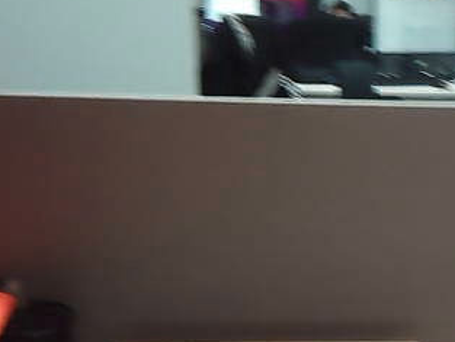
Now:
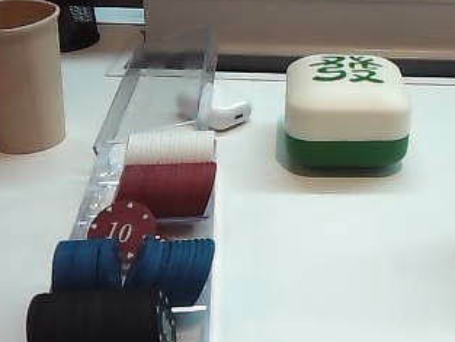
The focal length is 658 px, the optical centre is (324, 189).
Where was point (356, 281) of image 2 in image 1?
out of view
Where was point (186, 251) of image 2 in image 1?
out of view
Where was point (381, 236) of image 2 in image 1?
out of view
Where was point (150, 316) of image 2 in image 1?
out of view
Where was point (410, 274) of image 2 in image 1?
out of view
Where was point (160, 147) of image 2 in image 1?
out of view
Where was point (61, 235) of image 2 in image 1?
out of view
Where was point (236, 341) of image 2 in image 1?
out of view
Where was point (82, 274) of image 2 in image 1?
out of view
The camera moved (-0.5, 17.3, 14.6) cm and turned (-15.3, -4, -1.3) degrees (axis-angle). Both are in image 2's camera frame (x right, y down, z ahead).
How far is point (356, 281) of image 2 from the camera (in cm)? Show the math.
Same point in image 1: out of view, so can't triangulate
Estimated depth: about 36.3 cm
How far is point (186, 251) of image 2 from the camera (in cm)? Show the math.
Same point in image 1: out of view, so can't triangulate
Estimated depth: about 31.6 cm
